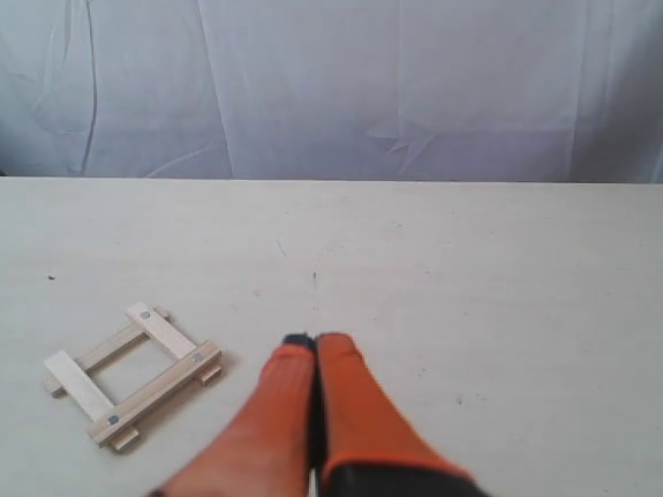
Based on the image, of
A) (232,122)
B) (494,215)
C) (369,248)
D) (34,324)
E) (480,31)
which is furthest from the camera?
(232,122)

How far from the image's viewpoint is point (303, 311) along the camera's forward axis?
520 millimetres

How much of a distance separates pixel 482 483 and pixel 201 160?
24.41 inches

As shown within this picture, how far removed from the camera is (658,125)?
72.1 centimetres

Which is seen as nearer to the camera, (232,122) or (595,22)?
(595,22)

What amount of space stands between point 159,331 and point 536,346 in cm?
31.8

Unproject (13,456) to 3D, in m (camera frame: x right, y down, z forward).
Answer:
(-0.228, 0.148, 0.413)

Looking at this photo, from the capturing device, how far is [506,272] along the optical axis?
553 millimetres

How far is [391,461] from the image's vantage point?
0.241 ft

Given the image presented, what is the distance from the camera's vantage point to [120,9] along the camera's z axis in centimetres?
72.2

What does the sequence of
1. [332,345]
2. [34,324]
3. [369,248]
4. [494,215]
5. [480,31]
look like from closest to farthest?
[332,345], [34,324], [369,248], [494,215], [480,31]

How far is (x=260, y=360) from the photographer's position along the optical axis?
1.562 ft

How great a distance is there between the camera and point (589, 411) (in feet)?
1.402

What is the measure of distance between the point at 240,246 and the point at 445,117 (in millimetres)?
337

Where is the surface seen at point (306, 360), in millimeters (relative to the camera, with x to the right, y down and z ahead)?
(-5, 20, 102)

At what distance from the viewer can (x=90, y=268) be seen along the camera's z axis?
582 millimetres

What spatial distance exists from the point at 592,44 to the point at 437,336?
1.377 ft

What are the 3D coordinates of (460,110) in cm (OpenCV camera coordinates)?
(16.9, -18.1, 74.3)

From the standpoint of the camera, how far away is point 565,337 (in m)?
0.485

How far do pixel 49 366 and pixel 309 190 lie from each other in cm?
34.3

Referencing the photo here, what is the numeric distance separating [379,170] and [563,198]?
0.857ft

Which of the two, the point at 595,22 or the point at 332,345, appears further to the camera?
the point at 595,22

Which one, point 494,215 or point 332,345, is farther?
point 494,215
